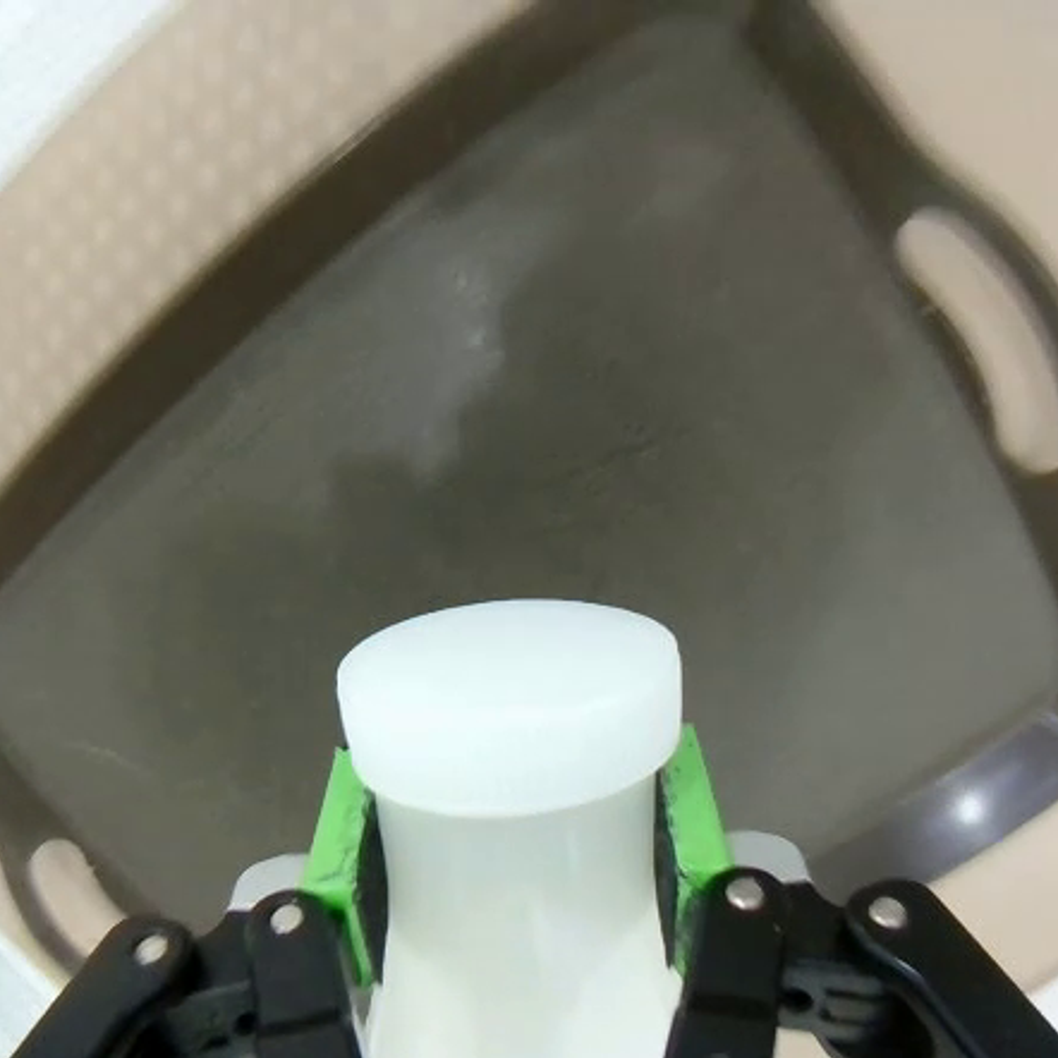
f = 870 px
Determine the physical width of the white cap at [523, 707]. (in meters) Around 0.048m, I'd say.
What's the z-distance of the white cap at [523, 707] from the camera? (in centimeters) 11.1cm.
